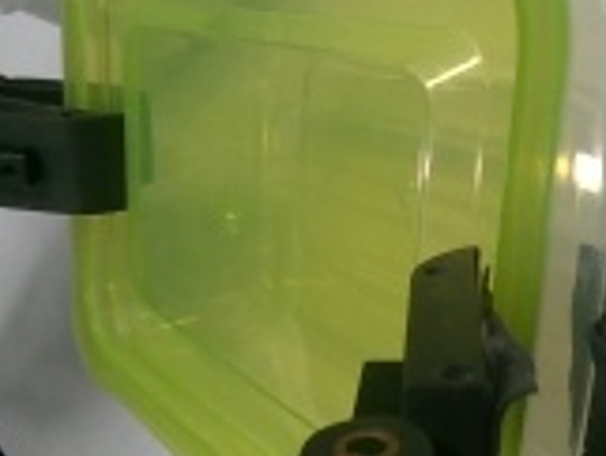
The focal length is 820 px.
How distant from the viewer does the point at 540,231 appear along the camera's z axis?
82 millimetres

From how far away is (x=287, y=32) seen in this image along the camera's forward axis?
0.179 metres

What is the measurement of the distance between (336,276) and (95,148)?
6.2cm

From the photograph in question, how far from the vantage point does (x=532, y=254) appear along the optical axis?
0.271 ft

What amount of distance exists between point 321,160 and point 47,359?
0.652 feet

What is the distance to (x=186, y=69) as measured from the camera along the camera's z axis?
0.632 feet

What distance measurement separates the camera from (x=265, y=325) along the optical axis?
0.194m

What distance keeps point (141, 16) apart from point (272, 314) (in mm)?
72

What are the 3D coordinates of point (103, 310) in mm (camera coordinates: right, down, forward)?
(-45, 20, 203)

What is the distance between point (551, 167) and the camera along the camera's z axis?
0.080m

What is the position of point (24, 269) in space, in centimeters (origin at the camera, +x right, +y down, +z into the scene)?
(-11.6, 1.8, 37.8)

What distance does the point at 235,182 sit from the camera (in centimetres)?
19.5

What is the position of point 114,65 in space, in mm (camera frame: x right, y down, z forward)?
(-41, -36, 198)

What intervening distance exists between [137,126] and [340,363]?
0.071 meters

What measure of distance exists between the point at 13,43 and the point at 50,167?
289 millimetres

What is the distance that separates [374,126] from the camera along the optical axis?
0.172 meters

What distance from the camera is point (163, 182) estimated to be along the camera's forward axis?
0.200 meters
